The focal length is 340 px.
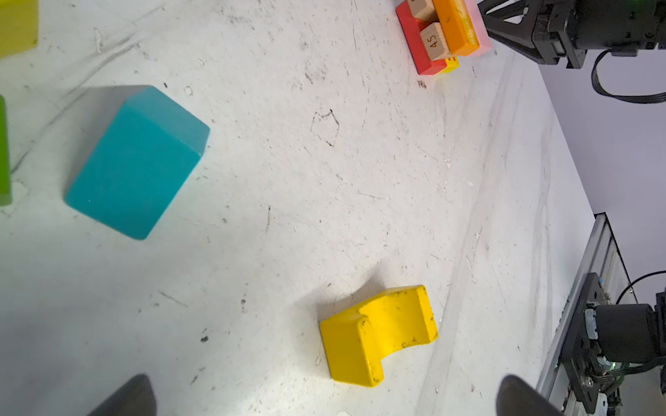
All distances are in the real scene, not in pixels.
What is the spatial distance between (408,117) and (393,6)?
103 mm

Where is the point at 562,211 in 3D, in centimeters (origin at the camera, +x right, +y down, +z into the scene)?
(32.8, 0.4, 49.3)

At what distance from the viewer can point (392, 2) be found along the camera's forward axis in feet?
0.993

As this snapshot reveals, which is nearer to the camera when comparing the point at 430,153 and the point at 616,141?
the point at 430,153

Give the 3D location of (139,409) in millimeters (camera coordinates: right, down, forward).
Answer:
(-50, 48, 88)

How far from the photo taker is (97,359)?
11.6cm

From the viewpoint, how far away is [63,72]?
127 millimetres

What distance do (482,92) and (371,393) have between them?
0.333 metres

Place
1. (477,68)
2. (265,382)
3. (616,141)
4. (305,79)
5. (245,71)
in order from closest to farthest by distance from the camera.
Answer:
(265,382), (245,71), (305,79), (477,68), (616,141)

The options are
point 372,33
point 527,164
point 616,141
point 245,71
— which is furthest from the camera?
point 616,141

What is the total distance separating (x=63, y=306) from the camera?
113 millimetres

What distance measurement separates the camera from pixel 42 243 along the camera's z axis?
0.113 m

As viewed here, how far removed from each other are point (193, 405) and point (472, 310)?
22.0 cm

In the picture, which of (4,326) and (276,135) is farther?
(276,135)

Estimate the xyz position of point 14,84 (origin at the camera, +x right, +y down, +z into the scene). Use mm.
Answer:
(-111, -40, 117)

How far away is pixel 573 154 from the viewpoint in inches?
25.55

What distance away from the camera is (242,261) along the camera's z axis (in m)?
0.158

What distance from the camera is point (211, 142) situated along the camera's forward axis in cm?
16.0

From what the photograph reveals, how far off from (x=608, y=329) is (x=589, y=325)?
0.018m

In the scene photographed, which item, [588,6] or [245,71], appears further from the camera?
[588,6]

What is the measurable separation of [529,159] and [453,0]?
254 mm

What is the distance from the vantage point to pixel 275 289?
0.165 meters

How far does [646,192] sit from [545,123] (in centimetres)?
25.7
